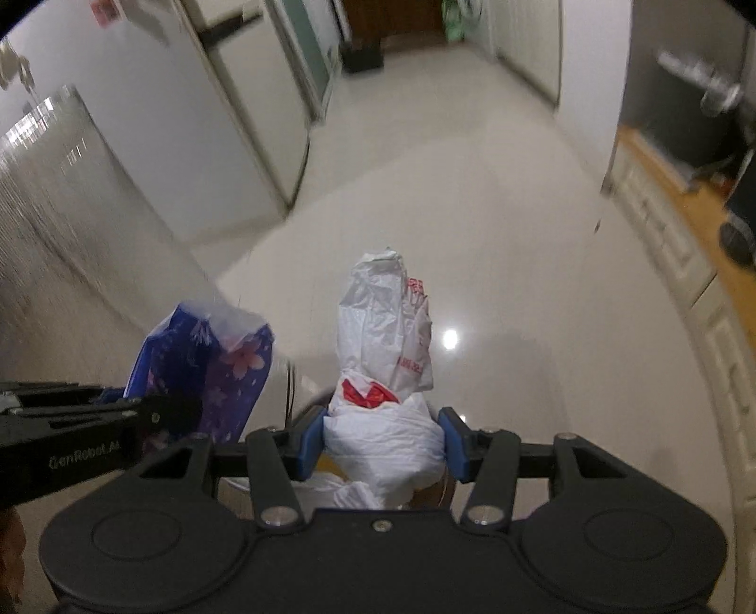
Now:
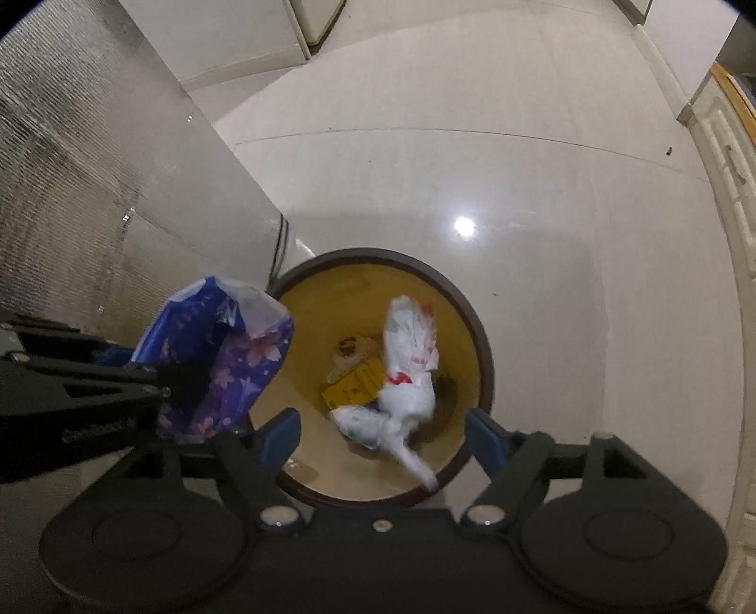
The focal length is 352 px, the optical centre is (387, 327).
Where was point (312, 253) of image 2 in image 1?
[314, 391]
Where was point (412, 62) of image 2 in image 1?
[371, 208]
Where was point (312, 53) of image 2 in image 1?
[288, 212]
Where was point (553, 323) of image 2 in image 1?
[518, 405]
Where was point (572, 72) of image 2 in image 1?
[504, 180]
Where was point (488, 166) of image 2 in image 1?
[445, 290]
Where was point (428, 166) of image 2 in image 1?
hidden
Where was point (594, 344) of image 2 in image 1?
[557, 412]
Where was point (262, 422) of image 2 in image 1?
hidden
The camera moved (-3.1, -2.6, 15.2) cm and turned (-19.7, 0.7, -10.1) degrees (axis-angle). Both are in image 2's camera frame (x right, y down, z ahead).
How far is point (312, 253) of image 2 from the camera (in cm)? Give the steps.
Same point in image 1: (314, 391)
Lens distortion: small
Corrected for the turn = (314, 391) rotated by (19.7, -0.7, 10.1) degrees = (310, 255)
Shift in x = 310 - 312 = -2 px, too small to triangulate
Depth by eye ~ 63.1 cm
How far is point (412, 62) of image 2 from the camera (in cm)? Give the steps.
Same point in image 1: (371, 208)
Lens distortion: too large to triangulate
Depth by eye ~ 71.4 cm
